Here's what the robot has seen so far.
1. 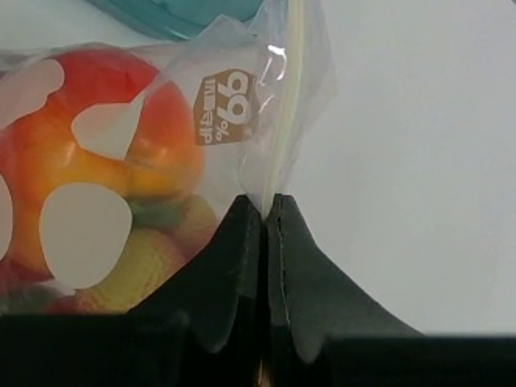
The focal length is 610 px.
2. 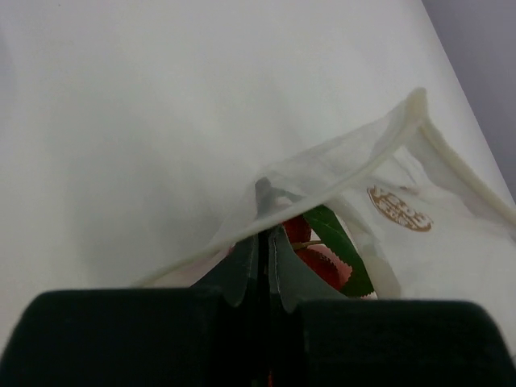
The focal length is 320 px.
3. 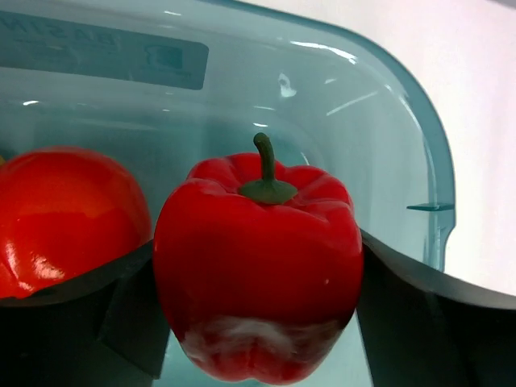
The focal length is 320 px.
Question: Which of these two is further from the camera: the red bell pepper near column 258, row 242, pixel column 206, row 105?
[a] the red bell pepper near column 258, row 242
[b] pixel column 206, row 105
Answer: b

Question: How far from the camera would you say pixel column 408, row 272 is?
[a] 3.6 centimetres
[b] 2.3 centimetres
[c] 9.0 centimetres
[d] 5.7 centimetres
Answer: c

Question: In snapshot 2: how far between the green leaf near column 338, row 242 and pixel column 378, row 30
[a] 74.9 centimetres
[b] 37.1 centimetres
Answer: b

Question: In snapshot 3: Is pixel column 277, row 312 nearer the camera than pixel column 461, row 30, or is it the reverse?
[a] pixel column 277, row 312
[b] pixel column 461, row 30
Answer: a

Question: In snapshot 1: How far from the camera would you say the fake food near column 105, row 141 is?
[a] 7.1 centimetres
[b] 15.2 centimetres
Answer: b

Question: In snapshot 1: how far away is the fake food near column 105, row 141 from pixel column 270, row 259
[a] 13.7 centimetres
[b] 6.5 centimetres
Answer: b

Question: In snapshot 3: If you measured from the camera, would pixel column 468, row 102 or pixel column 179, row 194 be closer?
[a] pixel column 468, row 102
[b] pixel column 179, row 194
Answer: b

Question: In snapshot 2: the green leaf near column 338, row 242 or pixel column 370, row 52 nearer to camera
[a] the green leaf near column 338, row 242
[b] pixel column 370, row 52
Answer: a

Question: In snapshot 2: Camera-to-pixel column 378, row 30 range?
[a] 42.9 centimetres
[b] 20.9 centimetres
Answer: a

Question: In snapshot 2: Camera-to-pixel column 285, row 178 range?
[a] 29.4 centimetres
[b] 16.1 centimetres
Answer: a

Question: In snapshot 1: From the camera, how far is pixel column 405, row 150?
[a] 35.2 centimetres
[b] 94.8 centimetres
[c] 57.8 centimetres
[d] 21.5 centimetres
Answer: c

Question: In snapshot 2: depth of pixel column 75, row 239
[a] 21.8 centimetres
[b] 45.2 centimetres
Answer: a

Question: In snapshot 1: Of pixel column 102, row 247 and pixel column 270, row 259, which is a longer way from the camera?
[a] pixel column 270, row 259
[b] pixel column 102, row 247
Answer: b

